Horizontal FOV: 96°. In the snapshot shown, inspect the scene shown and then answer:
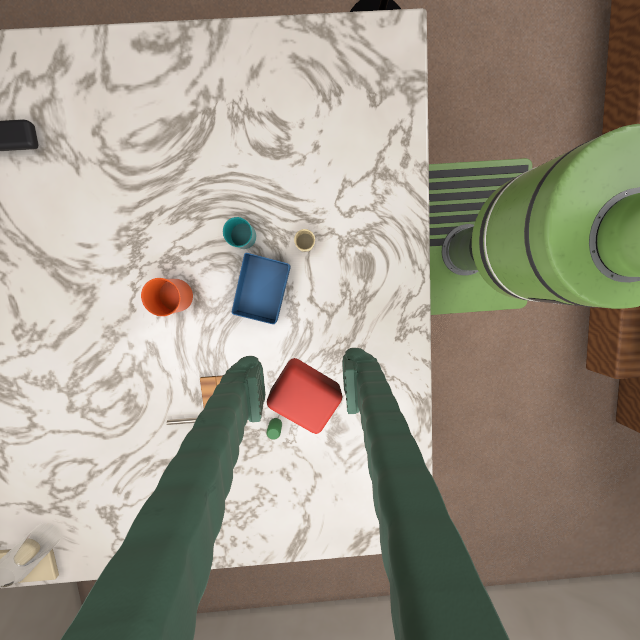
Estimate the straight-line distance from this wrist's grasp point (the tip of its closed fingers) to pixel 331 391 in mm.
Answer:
26

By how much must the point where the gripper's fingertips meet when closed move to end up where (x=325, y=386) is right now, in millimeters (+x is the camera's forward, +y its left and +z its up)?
(-12, -17, -4)

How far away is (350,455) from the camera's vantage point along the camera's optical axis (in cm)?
95.9

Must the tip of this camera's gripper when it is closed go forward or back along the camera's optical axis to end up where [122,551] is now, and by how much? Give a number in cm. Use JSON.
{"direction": "back", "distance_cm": 15.7}

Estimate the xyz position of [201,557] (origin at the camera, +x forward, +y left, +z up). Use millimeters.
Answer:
(83, 35, -69)

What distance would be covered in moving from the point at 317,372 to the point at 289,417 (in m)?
0.041

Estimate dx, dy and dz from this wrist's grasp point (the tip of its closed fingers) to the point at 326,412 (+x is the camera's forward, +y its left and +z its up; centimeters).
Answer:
(-1.2, -1.8, -2.4)

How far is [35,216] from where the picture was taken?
32.29 inches

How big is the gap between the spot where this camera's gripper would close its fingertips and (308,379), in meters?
0.016

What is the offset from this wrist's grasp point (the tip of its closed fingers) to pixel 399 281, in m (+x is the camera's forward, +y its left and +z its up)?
(0.651, -0.258, 0.165)

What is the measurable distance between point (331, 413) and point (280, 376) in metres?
0.048

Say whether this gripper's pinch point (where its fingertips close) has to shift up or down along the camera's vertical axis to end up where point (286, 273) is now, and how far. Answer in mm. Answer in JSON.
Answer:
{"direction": "up", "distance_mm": 187}

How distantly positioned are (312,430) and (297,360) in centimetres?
5.5

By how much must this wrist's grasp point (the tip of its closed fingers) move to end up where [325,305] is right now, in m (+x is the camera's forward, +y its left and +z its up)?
(0.655, -0.030, 0.091)

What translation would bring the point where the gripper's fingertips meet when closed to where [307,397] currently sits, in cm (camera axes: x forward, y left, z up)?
(-1.4, -0.4, -1.2)

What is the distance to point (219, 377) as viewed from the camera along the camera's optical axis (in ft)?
2.931

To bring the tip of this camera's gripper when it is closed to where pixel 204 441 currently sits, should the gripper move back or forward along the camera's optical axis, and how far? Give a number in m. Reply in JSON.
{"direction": "back", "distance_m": 0.109}

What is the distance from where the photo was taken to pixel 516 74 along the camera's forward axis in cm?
152.1

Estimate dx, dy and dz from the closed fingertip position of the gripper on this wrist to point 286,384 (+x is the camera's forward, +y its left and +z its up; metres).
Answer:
(-0.016, 0.012, -0.001)

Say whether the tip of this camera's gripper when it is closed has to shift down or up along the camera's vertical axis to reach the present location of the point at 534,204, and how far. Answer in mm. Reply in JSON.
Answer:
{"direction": "up", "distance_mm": 278}
